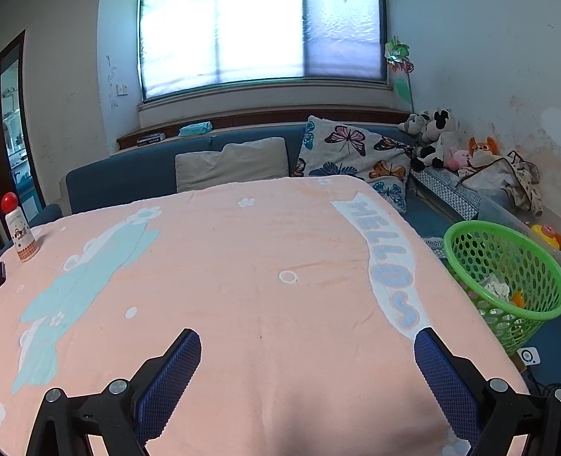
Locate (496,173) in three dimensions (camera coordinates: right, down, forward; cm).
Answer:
(90.1, -26.5, 84.1)

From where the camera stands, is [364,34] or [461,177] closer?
[461,177]

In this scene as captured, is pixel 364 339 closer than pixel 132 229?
Yes

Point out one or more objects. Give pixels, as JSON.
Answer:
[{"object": "red-capped bottle", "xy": [19, 232]}]

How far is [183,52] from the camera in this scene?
68.17 inches

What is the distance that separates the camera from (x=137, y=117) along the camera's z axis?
1831mm

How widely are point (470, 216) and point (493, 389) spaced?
1097mm

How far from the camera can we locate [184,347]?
3.61 inches

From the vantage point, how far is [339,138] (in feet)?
4.150

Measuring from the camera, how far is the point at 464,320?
25.6 centimetres

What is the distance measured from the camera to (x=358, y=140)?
1.269m

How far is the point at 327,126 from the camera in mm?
1279

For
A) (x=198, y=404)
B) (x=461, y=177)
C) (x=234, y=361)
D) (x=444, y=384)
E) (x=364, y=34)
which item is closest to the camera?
(x=444, y=384)

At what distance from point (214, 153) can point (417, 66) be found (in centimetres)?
142.2

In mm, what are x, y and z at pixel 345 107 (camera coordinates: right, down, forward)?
(425, -845, 1678)

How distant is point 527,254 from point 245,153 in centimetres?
121.4

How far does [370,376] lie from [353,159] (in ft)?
3.888

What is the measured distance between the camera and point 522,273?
377mm
